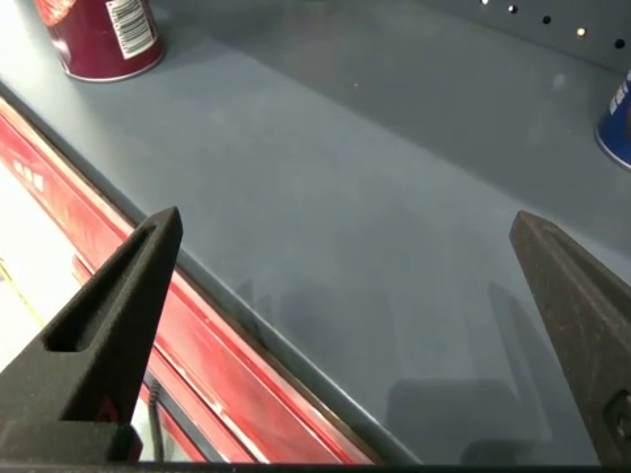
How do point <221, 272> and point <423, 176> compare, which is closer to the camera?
point <221, 272>
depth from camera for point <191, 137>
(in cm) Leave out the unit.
25.5
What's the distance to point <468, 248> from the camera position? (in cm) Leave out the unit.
20.2
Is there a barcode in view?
Yes, there is
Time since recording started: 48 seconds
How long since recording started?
It has been 48 seconds since recording started.
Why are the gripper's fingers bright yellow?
The gripper's fingers aren't yellow; they are black or dark grey.
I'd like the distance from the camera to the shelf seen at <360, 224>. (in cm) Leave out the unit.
21.2
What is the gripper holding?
Nothing
